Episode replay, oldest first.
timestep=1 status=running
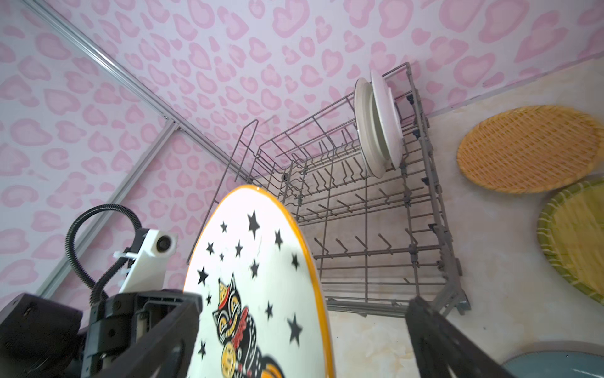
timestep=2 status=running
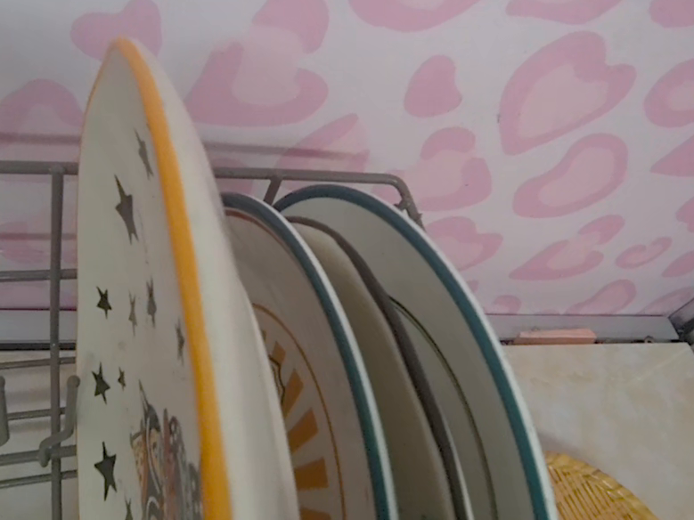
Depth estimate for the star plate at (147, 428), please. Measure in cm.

16.3 centimetres

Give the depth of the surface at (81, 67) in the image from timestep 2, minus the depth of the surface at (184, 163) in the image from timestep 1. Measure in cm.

-62.3 centimetres

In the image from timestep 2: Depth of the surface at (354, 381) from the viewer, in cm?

13.6 centimetres

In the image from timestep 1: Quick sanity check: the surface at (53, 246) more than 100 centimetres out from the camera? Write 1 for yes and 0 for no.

0

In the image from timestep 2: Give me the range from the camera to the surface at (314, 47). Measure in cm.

27.0 centimetres

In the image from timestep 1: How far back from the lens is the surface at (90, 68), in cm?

67.9 centimetres

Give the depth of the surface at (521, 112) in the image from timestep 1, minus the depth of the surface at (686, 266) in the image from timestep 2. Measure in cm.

-13.2 centimetres

